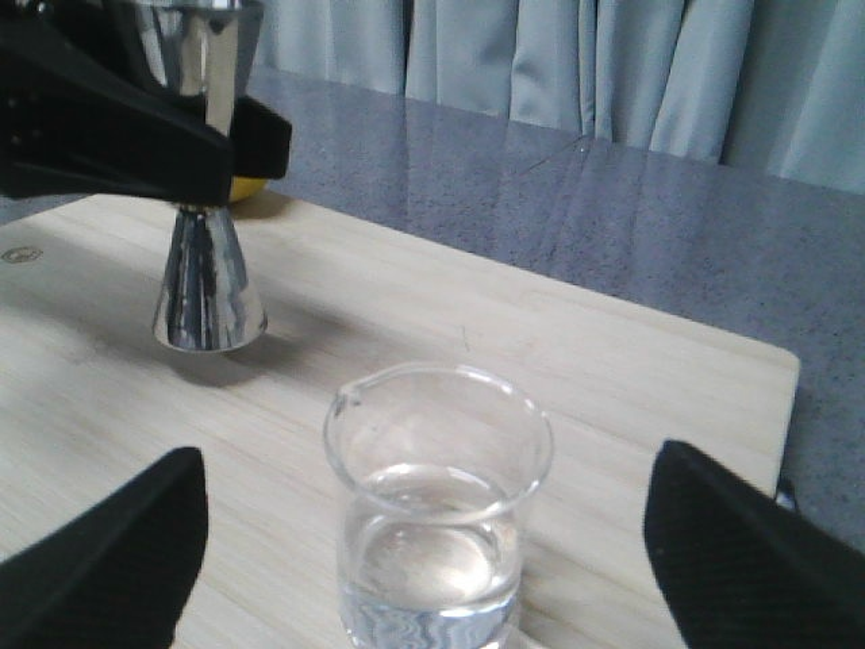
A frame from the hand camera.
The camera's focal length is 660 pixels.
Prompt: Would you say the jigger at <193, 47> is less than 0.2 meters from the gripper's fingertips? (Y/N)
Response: Y

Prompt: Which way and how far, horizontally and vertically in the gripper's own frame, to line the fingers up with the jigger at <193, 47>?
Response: left 0.068 meters; up 0.074 meters

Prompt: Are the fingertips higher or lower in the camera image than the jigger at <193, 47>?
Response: lower

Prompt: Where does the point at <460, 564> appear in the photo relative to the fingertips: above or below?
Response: below

